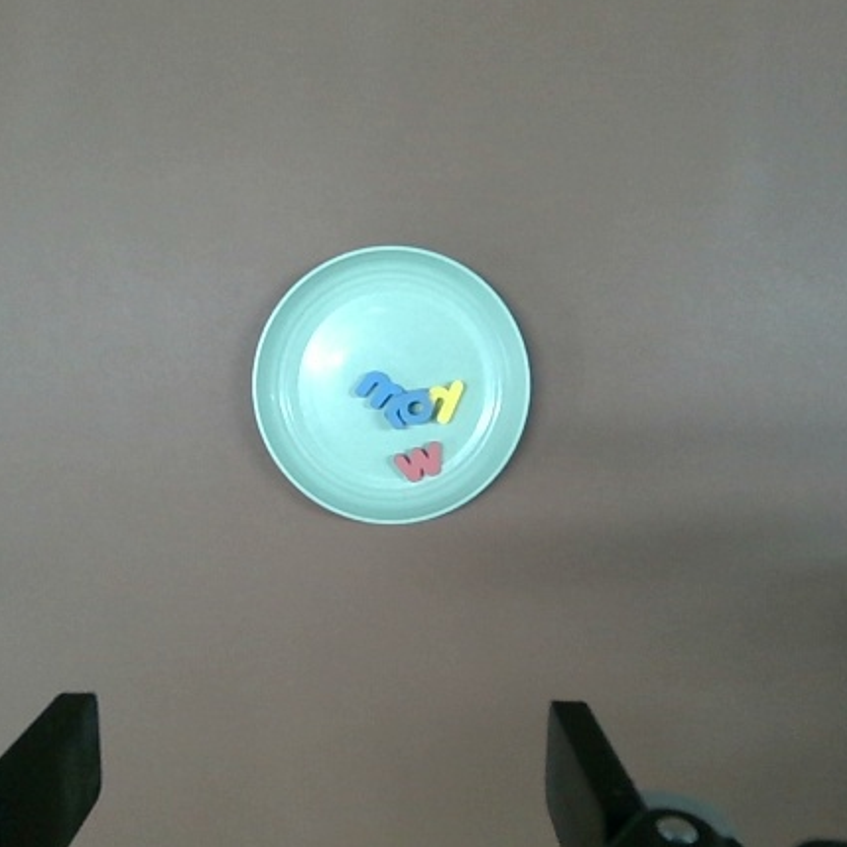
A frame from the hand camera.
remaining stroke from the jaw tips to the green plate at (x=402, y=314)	41 cm
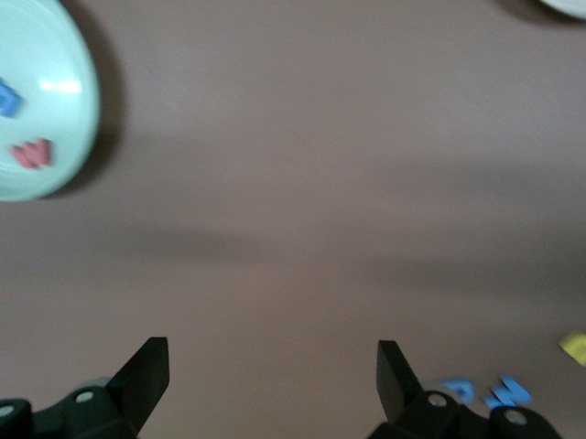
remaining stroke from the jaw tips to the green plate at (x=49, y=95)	17 cm
